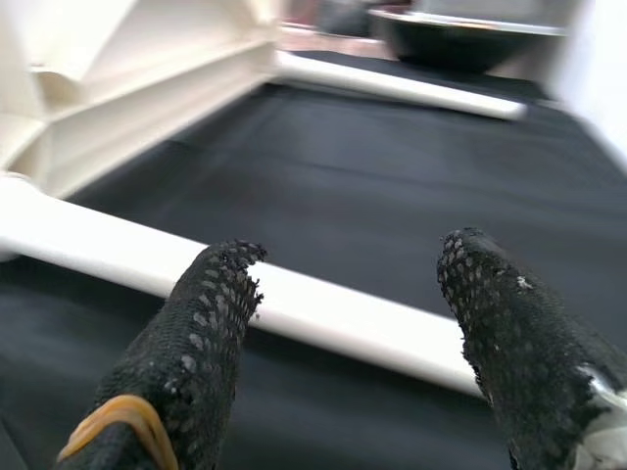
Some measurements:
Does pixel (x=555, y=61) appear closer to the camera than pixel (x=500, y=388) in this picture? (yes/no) no
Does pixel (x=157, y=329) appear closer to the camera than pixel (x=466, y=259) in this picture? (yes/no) yes
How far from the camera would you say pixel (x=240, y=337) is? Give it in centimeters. 8.1
